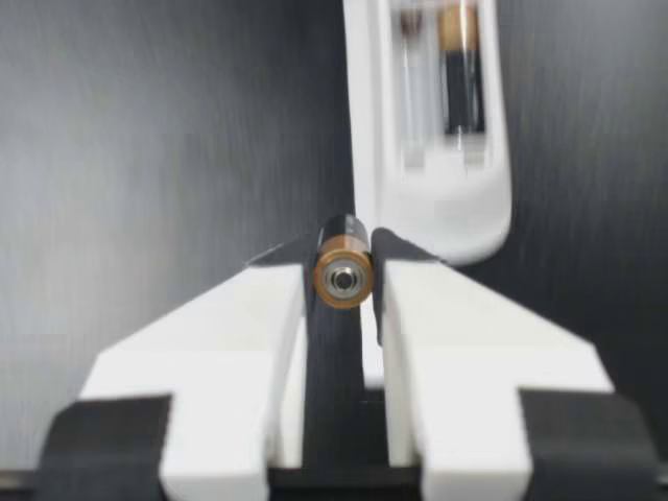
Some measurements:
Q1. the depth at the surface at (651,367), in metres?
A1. 0.232

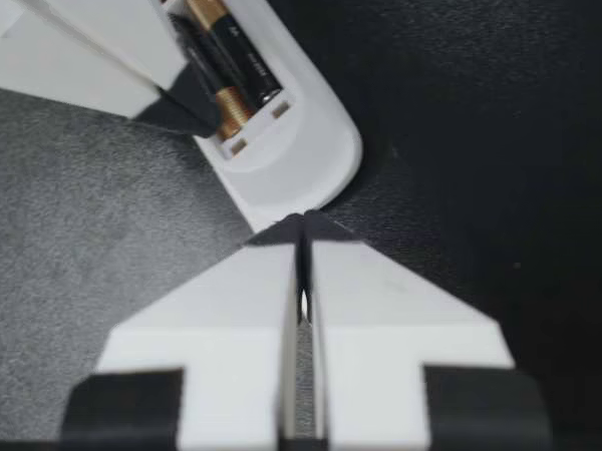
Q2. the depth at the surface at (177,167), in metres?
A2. 0.249

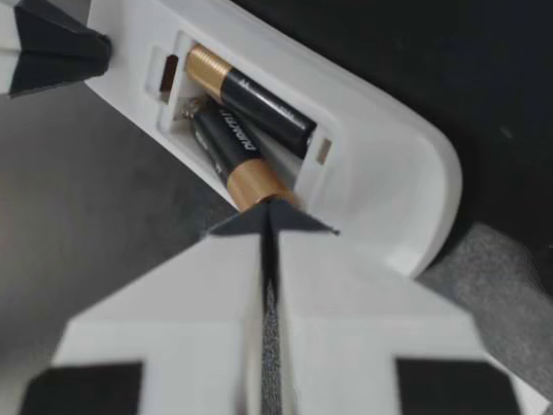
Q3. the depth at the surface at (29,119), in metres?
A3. 0.303

